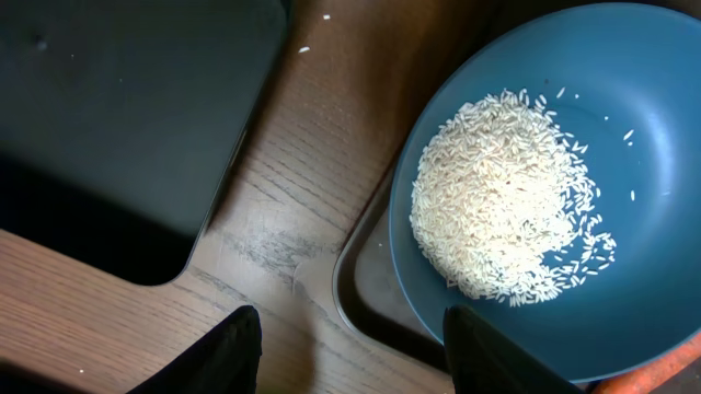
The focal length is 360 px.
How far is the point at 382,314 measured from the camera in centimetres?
24.8

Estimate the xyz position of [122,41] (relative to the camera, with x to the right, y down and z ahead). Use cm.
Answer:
(-13.4, -9.1, 20.4)

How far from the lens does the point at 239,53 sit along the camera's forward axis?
0.206m

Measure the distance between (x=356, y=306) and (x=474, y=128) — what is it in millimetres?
140

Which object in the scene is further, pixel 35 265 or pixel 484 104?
pixel 35 265

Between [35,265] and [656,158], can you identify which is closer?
[656,158]

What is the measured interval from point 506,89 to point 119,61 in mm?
226

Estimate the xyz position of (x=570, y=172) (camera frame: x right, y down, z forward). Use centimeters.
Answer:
(13.4, -1.6, 21.9)

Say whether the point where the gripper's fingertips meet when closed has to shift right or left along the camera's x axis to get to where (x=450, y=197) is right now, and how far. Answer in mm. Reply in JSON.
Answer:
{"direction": "right", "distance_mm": 60}

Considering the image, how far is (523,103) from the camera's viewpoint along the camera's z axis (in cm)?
20.9

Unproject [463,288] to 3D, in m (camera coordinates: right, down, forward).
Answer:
(0.073, 0.060, 0.235)

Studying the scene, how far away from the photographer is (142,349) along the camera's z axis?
256 mm

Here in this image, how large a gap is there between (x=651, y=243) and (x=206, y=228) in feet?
0.940

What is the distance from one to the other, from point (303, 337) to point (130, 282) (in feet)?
0.406

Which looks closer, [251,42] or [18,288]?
[251,42]

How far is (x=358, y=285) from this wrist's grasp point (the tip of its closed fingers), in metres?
0.149

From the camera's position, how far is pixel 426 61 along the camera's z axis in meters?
0.209

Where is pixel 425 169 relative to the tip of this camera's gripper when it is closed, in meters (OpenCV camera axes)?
(0.044, -0.051, 0.117)

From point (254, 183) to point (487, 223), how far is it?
5.88 inches

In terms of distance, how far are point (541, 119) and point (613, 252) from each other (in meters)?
0.104

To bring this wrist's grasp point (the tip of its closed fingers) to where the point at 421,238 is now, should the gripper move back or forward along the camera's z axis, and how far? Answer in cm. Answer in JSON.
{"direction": "forward", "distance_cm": 12.7}

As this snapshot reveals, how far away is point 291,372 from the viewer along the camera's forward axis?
0.859 ft

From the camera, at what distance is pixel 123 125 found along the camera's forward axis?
0.705ft

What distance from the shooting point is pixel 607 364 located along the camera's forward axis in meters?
0.206

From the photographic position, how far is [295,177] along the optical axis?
22.6 centimetres
